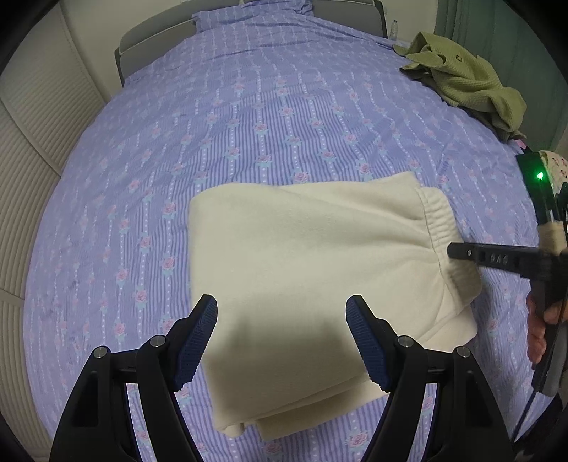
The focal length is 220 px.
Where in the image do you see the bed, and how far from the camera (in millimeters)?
(249, 117), 371 millimeters

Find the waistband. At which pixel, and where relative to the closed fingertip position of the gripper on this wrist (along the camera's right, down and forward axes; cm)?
(440,227), offset (17.7, -5.1, 6.4)

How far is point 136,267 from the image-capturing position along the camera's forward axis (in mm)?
271

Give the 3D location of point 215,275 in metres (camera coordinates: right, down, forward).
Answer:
(-0.062, 0.031, 0.197)

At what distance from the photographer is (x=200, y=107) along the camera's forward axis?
42.0 cm

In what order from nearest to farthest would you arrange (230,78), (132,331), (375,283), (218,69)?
(375,283), (132,331), (230,78), (218,69)

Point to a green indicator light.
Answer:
(540, 175)

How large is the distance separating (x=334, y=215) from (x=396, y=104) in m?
0.402

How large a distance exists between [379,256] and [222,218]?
15.9cm

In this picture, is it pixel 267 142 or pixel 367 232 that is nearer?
pixel 367 232

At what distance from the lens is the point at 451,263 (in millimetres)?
185

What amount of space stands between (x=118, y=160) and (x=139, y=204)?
8.32 inches

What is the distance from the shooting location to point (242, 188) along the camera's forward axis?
0.734 ft

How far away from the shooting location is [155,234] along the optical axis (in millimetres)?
286

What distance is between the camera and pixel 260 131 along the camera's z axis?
1.146ft

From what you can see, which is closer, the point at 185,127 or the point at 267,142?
the point at 267,142

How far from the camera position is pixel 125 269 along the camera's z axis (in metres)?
0.272

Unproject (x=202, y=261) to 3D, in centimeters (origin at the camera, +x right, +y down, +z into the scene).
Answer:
(-7.9, 1.8, 20.6)

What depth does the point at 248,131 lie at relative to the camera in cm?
35.2

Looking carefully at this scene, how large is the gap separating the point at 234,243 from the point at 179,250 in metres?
0.114
